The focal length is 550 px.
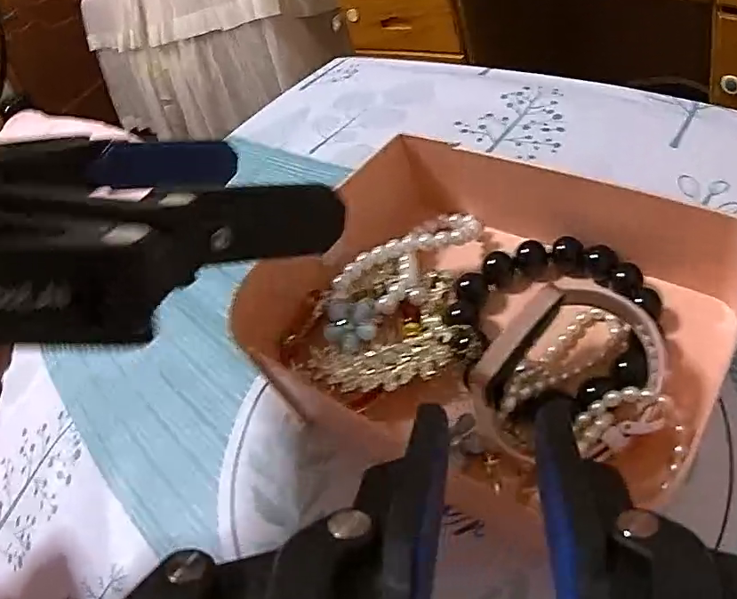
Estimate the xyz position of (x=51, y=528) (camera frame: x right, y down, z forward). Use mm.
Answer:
(-172, 116, 231)

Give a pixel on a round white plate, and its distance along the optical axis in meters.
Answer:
(273,465), 0.215 meters

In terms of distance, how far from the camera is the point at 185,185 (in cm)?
19.7

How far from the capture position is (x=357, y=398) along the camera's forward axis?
20.9cm

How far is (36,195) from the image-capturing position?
0.356 feet

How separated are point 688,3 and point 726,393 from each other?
2.688 ft

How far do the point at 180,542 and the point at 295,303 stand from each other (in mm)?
117

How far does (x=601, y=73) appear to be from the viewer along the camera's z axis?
1.20m

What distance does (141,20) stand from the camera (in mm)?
1572

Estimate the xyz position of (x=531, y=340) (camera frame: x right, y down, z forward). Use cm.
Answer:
(5.3, 1.4, 17.2)

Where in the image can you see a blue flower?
(353,328)

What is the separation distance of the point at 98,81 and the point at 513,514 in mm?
3592

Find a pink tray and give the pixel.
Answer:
[719,368]

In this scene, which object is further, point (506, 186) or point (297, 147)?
point (297, 147)

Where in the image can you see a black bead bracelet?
(559, 256)

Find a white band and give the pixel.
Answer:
[612, 303]

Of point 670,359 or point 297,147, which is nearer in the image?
point 670,359

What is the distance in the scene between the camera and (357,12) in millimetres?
1113

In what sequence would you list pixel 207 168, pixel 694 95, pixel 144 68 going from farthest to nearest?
pixel 144 68
pixel 694 95
pixel 207 168

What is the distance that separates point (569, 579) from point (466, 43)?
109.9 centimetres

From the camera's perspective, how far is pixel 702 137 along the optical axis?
0.26 m

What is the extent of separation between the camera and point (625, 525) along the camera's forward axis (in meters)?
0.07
